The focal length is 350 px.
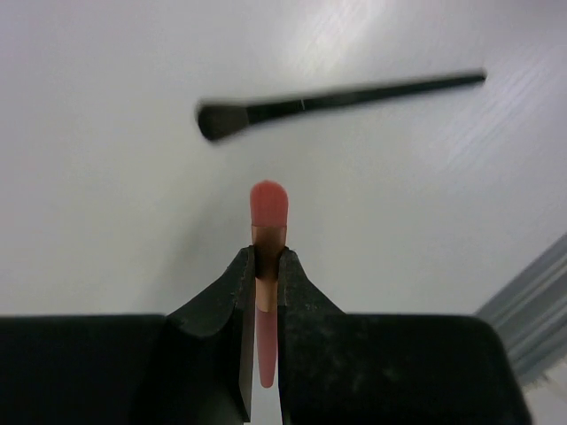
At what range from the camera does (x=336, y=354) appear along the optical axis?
32 mm

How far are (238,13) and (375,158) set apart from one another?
11.9 centimetres

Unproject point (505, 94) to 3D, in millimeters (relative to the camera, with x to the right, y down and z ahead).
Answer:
(134, -73, 210)

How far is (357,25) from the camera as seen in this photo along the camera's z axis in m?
0.200

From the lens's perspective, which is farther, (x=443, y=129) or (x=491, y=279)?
(x=491, y=279)

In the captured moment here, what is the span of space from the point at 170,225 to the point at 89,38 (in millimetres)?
124

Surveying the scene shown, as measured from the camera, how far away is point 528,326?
261 millimetres

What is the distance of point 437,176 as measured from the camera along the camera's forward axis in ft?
0.743

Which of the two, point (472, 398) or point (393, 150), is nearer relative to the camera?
point (472, 398)

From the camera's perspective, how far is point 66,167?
0.753 feet

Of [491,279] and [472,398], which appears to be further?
[491,279]

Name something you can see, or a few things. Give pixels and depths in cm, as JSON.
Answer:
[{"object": "pink makeup brush", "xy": [267, 212], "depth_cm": 13.3}]

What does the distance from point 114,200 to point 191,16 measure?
0.420ft

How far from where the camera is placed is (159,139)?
223mm

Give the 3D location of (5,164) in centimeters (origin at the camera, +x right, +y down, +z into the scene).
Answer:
(-18.8, -3.3, 23.0)

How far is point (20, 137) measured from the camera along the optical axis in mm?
224

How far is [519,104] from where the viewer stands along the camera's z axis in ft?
0.696

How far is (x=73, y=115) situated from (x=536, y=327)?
1.182 feet
